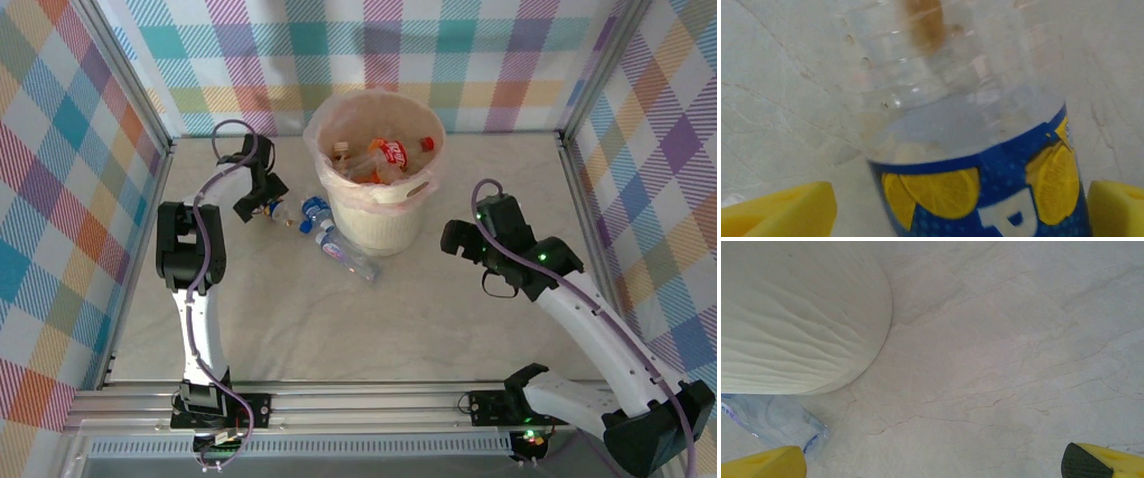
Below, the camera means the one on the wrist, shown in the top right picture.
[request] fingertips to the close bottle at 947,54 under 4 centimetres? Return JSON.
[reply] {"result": false}
